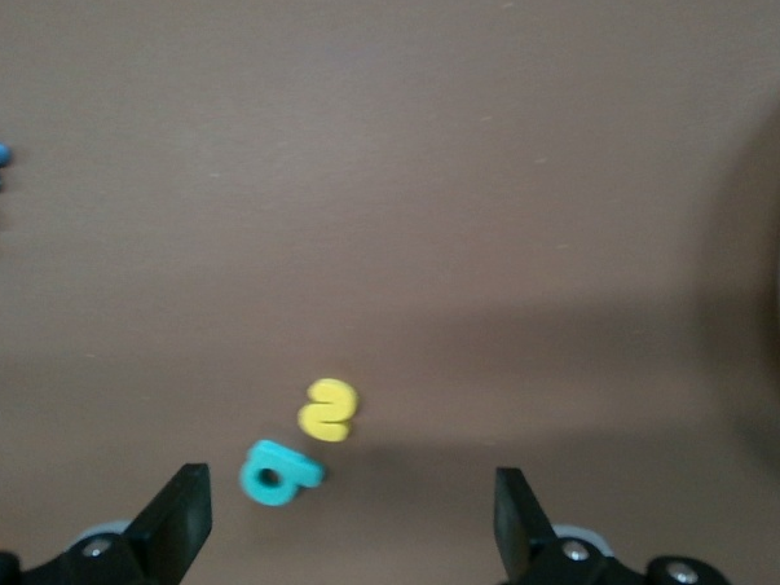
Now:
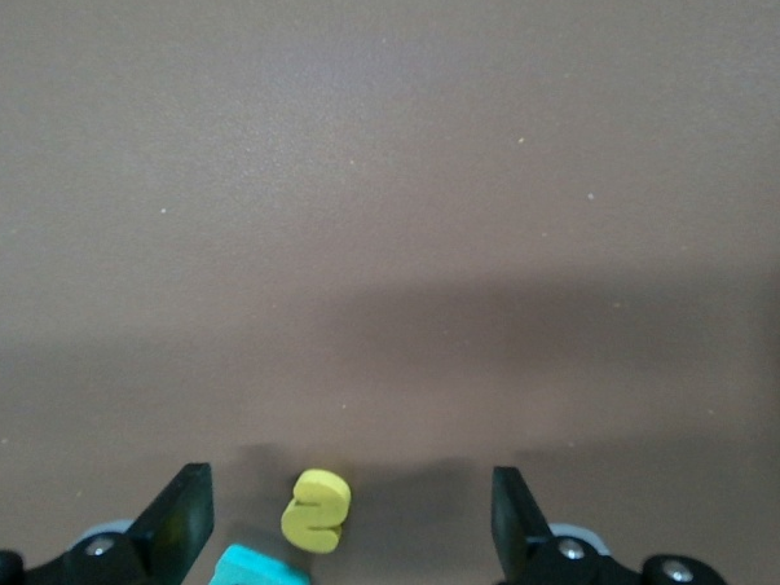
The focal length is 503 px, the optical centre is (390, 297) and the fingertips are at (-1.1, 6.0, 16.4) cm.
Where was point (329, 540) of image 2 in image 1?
[338, 431]
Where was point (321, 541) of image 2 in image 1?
[331, 432]
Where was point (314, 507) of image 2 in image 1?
[325, 405]
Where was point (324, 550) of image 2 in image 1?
[334, 439]
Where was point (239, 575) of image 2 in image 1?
[268, 459]
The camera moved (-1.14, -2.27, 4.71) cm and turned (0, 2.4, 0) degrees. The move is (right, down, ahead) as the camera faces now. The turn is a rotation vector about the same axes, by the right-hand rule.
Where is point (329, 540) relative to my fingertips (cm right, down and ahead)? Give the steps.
In image 1: (338, 431)
Lens distortion: small
With the camera's turn undone = (338, 431) rotated by (0, -2.4, 0) degrees = (317, 432)
Shift in y = 432 - 540 = -108 px
Pixels from centre = 432 - 297 = 135 px
Depth = (focal length * move down - pixels from centre * move ahead) / shift = (503 * (-2.27) - 135 * 4.71) / (-108) = (-1141.81 - 635.85) / (-108) = -1777.66 / (-108) = 16.5 cm
Right of the camera = (x - centre x) * depth / focal length = (329 - 390) * 16.5 / 503 = -2.0 cm
Down from the camera = (y - centre y) * depth / focal length = (540 - 297) * 16.5 / 503 = 8.0 cm
From the fingertips = (right, down, depth) - fingertips = (-2.0, 8.0, 16.5) - (-1.1, 6.0, 16.4) = (-0.9, 2.0, 0.1) cm
Would the fingertips close on that exact spot? no
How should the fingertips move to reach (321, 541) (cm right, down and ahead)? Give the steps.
In image 1: (331, 432)
Lens distortion: small
With the camera's turn undone = (331, 432) rotated by (0, -2.4, 0) degrees = (310, 433)
Shift in y = 433 - 541 = -108 px
Pixels from centre = 433 - 297 = 136 px
Depth = (focal length * move down - pixels from centre * move ahead) / shift = (503 * (-2.27) - 136 * 4.71) / (-108) = (-1141.81 - 640.56) / (-108) = -1782.37 / (-108) = 16.5 cm
Right of the camera = (x - centre x) * depth / focal length = (321 - 390) * 16.5 / 503 = -2.3 cm
Down from the camera = (y - centre y) * depth / focal length = (541 - 297) * 16.5 / 503 = 8.0 cm
From the fingertips = (right, down, depth) - fingertips = (-2.3, 8.0, 16.5) - (-1.1, 6.0, 16.4) = (-1.2, 2.0, 0.1) cm
Would the fingertips close on that exact spot? no
